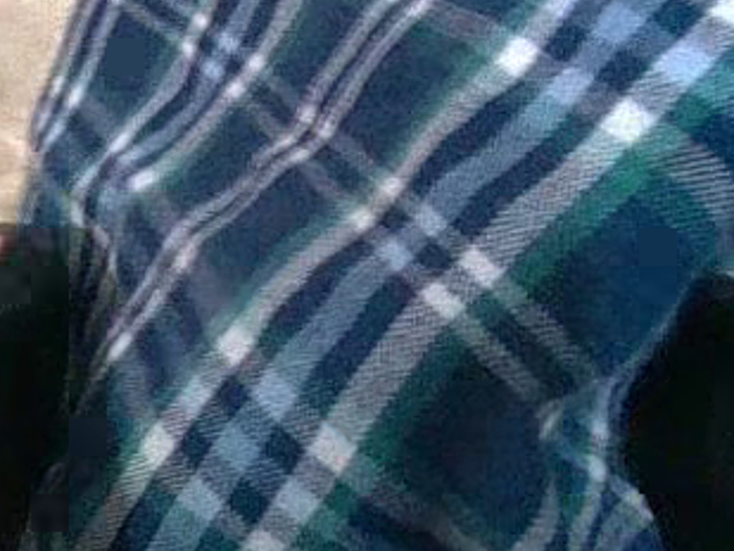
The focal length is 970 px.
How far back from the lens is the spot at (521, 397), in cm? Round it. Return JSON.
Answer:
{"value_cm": 8}
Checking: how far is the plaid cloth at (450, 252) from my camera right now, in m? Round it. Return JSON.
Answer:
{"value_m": 0.08}
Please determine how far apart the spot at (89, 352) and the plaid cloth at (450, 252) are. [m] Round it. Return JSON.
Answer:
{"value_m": 0.04}
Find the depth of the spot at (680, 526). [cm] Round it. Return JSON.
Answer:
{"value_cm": 9}
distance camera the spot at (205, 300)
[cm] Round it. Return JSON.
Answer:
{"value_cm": 9}
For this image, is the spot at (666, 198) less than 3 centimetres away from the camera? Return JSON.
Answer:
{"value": false}
